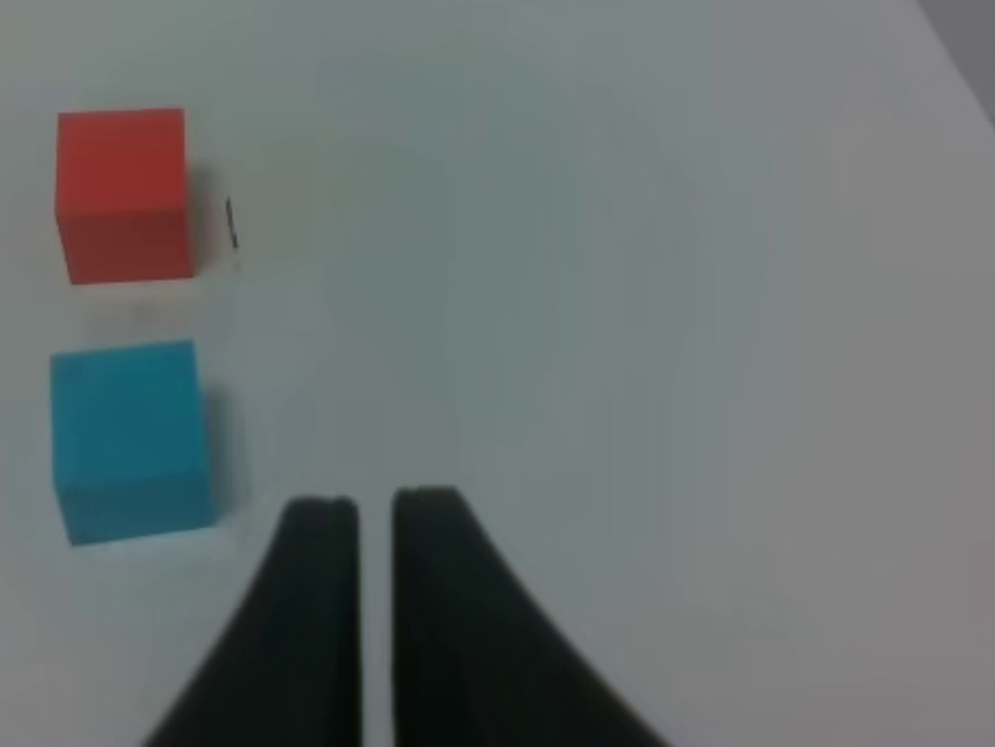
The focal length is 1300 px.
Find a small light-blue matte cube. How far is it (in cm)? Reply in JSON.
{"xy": [129, 422], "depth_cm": 34.9}
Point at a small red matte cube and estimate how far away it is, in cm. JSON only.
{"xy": [120, 172], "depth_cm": 39.6}
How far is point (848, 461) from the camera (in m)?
0.381
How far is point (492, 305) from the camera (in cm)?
41.5
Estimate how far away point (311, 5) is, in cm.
50.0
